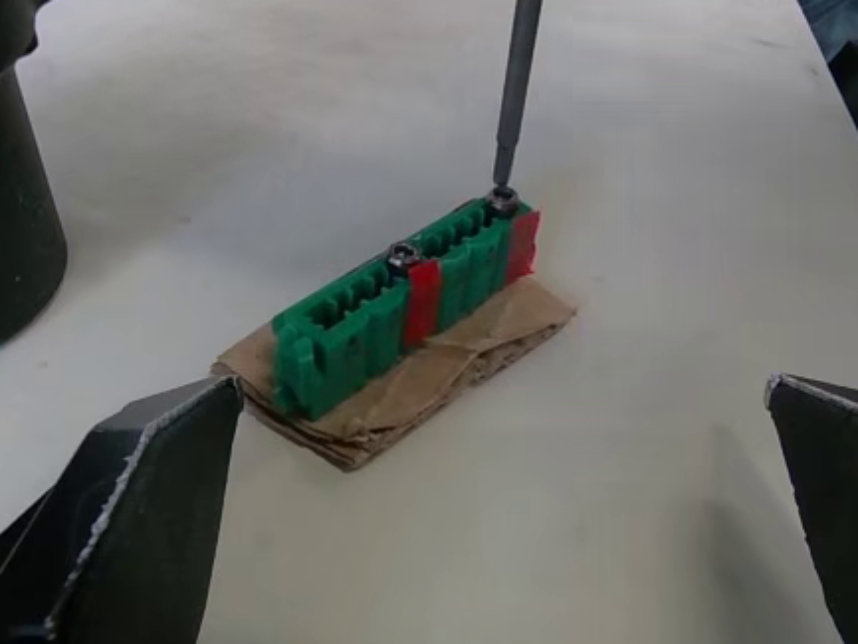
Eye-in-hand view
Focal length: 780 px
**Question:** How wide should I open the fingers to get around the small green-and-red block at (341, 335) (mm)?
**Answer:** Just about 14 millimetres.

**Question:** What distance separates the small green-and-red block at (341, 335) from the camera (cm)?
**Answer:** It's 10.1 centimetres away.

